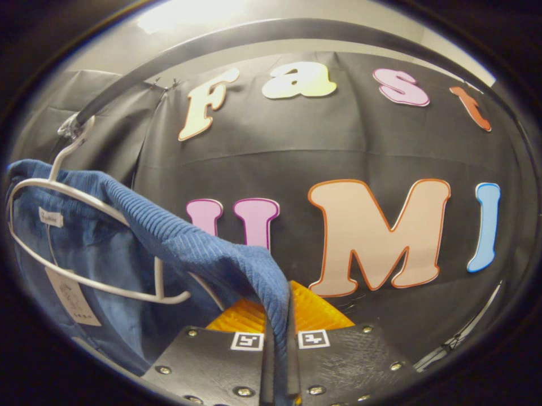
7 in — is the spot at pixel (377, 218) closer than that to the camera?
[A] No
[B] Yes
A
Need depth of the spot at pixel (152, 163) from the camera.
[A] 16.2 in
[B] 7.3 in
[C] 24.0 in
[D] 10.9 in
C
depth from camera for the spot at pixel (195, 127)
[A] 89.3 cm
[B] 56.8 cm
B
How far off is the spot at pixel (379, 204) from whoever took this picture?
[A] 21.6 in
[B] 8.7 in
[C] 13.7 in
C
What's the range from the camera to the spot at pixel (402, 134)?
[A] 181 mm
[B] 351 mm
B
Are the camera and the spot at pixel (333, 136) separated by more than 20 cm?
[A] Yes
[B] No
A
